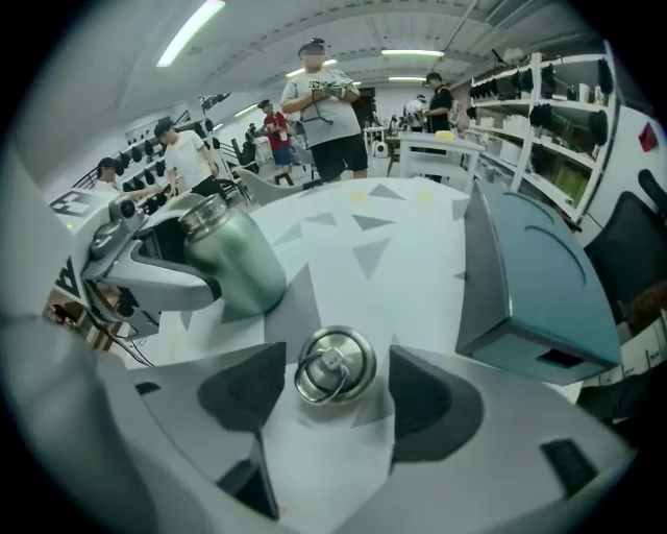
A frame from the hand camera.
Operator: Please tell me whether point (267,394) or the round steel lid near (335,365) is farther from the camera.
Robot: round steel lid near (335,365)
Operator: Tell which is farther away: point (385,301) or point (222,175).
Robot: point (222,175)
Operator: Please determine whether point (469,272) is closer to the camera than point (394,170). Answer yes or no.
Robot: Yes.
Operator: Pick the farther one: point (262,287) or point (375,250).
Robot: point (375,250)
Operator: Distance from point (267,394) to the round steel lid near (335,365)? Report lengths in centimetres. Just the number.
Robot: 4.2
